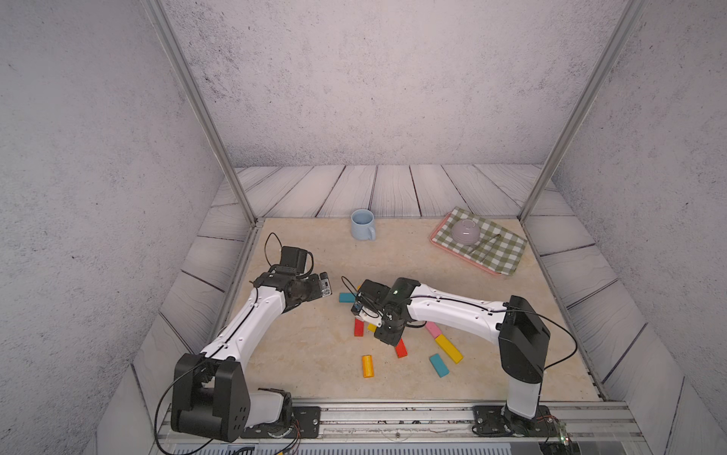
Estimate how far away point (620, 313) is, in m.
0.792
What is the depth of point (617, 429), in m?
0.735
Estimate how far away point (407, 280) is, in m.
0.619
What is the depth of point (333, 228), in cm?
121.2
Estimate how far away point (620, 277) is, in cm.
79.1
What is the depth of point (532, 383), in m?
0.489
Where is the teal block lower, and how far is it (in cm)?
(436, 361), 84.8 cm
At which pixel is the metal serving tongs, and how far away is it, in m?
(496, 237), 1.158 m
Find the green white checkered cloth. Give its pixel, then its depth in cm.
(498, 250), 111.4 cm
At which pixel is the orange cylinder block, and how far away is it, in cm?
(367, 361), 84.2 cm
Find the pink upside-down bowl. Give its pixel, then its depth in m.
(465, 232), 1.125 m
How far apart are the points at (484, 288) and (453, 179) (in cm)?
43.5
